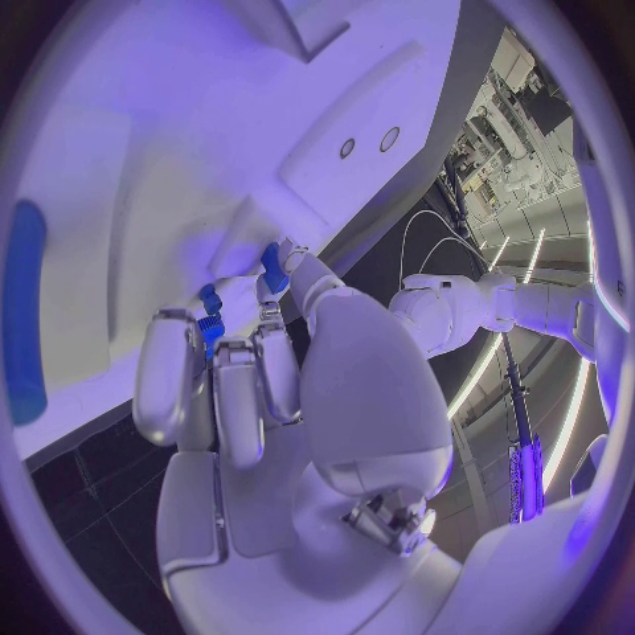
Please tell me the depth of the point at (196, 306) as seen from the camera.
12.6 centimetres

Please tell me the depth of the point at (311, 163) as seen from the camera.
8.8 centimetres

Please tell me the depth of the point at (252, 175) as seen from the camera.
7.7 centimetres

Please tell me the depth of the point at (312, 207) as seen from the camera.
12.8 centimetres

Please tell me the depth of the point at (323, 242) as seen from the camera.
21.2 centimetres

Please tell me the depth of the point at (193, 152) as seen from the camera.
4.7 centimetres

